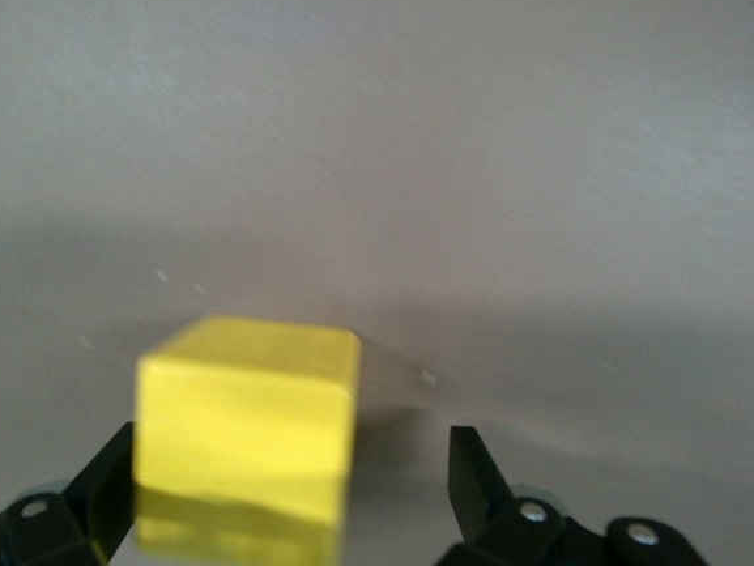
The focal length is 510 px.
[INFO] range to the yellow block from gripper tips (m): 0.06
